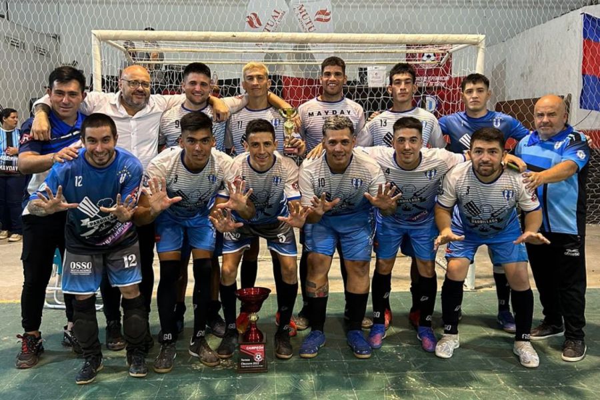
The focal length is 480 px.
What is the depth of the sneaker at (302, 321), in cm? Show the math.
Edges: (301, 312), (301, 330)
Actual size across the line of sight ≈ 13.4 cm
Apparent size = 330 - 312 = 18 px
Distance from the camera = focal length * actual size / apparent size = 480 * 13.4 / 18 = 357.3 cm
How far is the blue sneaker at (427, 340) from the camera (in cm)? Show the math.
Edges: (422, 326), (431, 352)
Actual size across the line of sight ≈ 18.1 cm
Apparent size = sqrt((431 - 422)^2 + (352 - 326)^2) = 28 px
Distance from the camera = focal length * actual size / apparent size = 480 * 18.1 / 28 = 310.3 cm
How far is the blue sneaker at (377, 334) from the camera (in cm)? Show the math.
Edges: (378, 323), (374, 349)
Actual size across the line of sight ≈ 16.8 cm
Apparent size = sqrt((378 - 374)^2 + (349 - 323)^2) = 26 px
Distance from the camera = focal length * actual size / apparent size = 480 * 16.8 / 26 = 310.2 cm
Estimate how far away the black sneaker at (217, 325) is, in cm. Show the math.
Edges: (216, 313), (217, 337)
Actual size across the line of sight ≈ 16.7 cm
Apparent size = sqrt((217 - 216)^2 + (337 - 313)^2) = 24 px
Distance from the camera = focal length * actual size / apparent size = 480 * 16.7 / 24 = 334.0 cm
